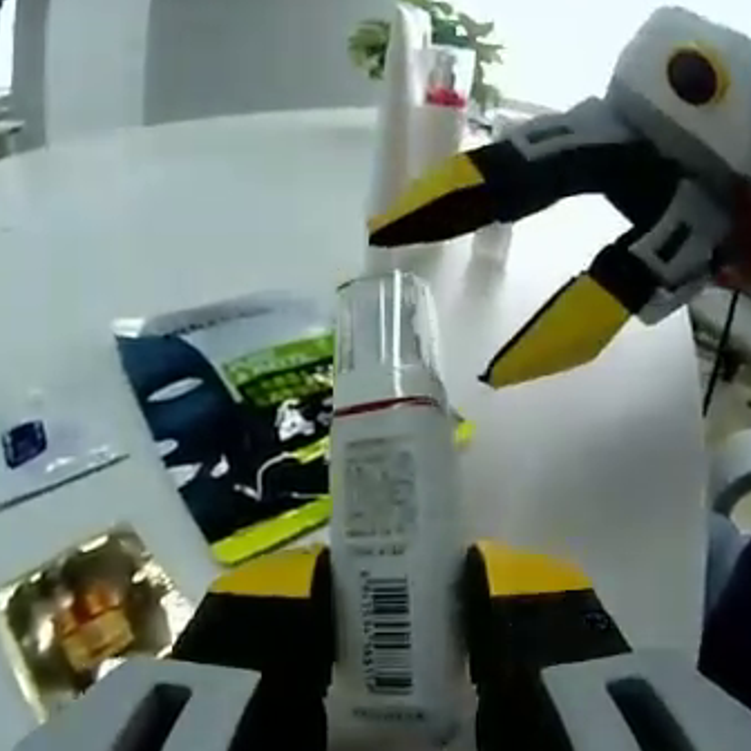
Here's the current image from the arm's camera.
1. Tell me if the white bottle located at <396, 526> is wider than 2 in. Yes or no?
no
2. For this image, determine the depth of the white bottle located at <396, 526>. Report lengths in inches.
3.7 in
